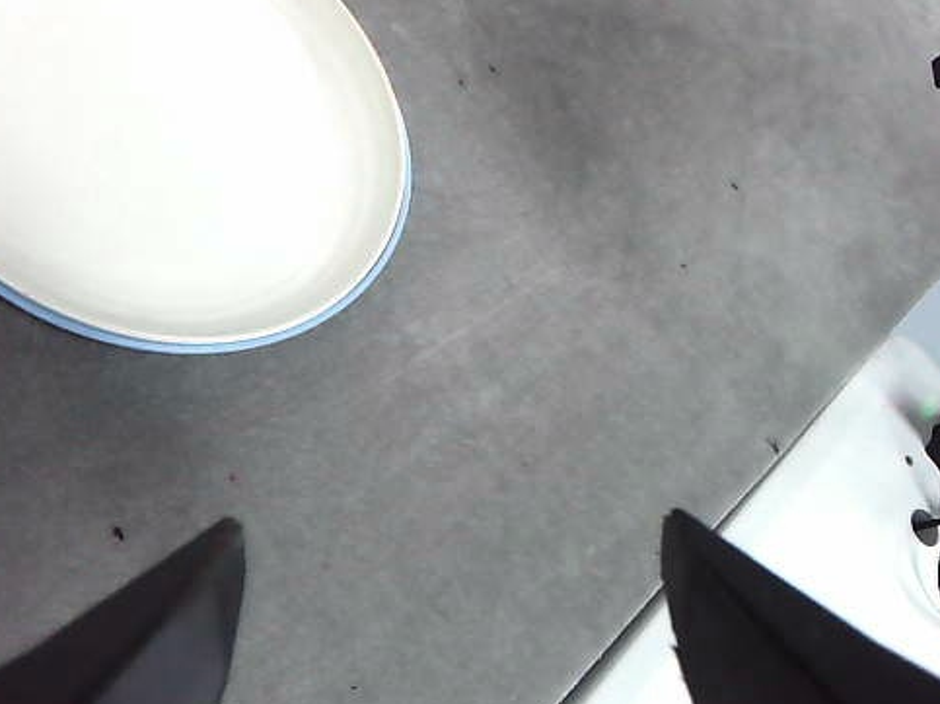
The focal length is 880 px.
Report the depth value at the white plate @ (133, 102). In centimetres, please. No need to be exact. Just the number.

37

Give the pixel coordinates of a blue plate.

(172, 341)

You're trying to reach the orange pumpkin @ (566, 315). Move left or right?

No orange pumpkin in this image.

